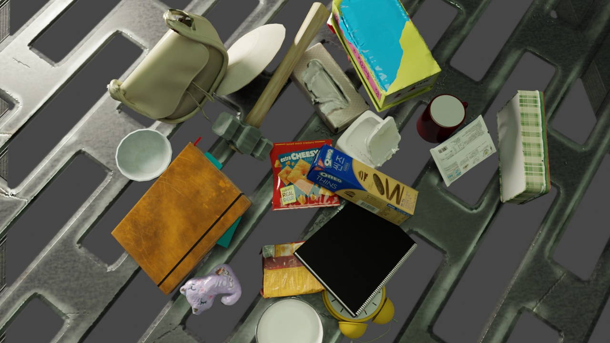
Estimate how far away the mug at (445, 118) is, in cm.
87.8
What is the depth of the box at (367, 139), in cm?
83.5
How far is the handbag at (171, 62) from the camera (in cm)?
79.0
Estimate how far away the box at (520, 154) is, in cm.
84.8
